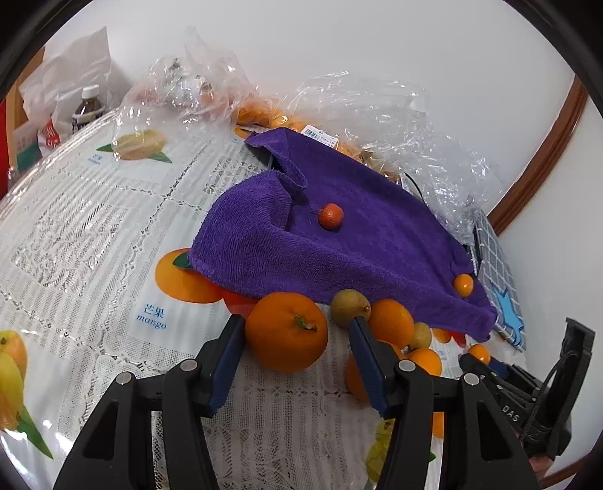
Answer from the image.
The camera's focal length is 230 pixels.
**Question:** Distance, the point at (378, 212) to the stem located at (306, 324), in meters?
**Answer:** 0.239 m

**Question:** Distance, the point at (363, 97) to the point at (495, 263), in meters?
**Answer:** 0.455 m

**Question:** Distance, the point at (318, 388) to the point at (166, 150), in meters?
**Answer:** 0.248 m

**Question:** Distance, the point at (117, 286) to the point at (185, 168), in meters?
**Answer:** 0.133 m

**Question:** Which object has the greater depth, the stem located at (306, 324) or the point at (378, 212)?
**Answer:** the point at (378, 212)

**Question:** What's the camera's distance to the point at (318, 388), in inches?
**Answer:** 4.7 in

